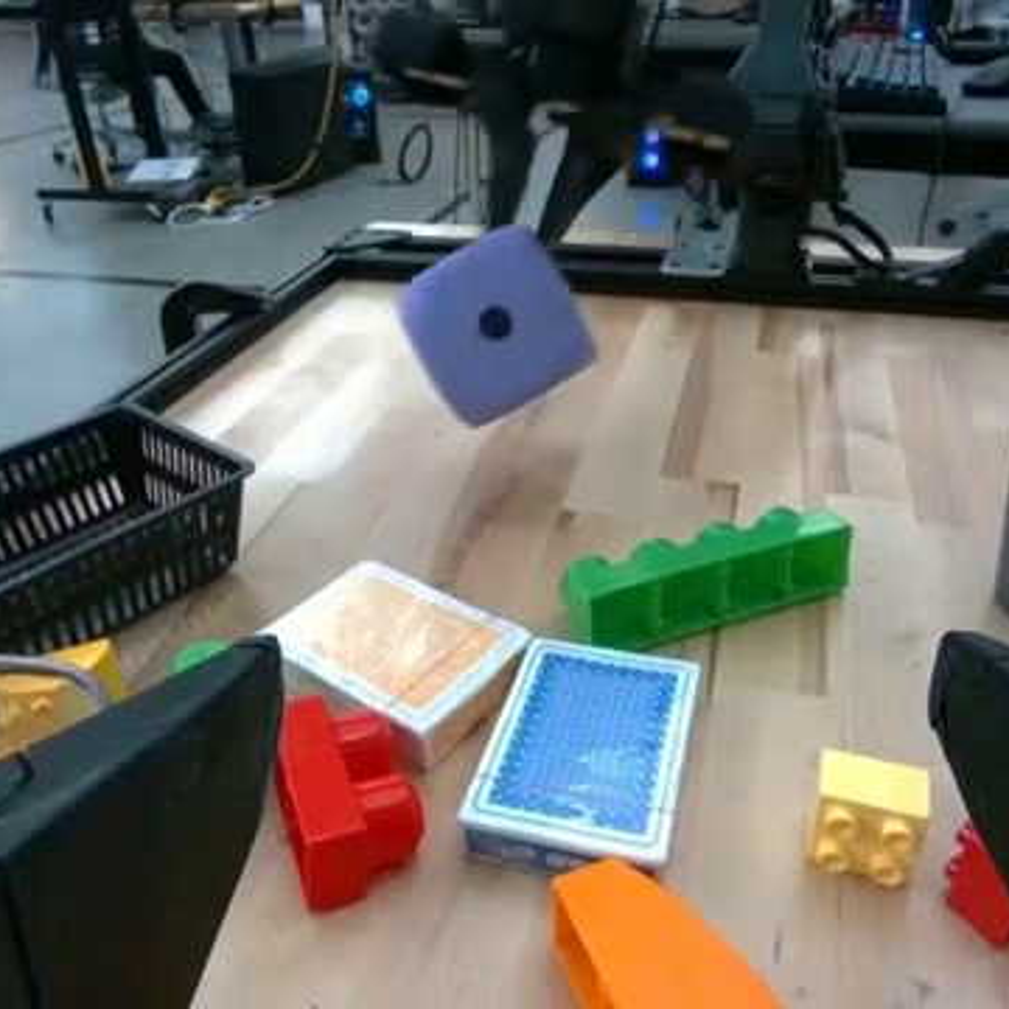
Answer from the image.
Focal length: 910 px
Input: If the red block located at 351,811 and the orange block located at 646,957 were packed in a box in reverse order from how the photo shows them, which side would the red block located at 351,811 be on, left or right?
Output: right
Input: If a level laser beam moves upward across the image from its bottom, which of the orange block located at 646,957 or the green block located at 744,573 does it cross first?
Output: the orange block
Input: Is the right half of the image free of the green block located at 744,573?
Output: no
Input: If the camera image is displayed rotated a half-turn, which side, left or right, would the orange block located at 646,957 be on relative to the yellow block located at 870,822?
Output: right
Input: A box must be placed so both the red block located at 351,811 and the yellow block located at 870,822 are to its right in the image. Which one should it sit just beside, the yellow block located at 870,822 or the red block located at 351,811?
Output: the red block
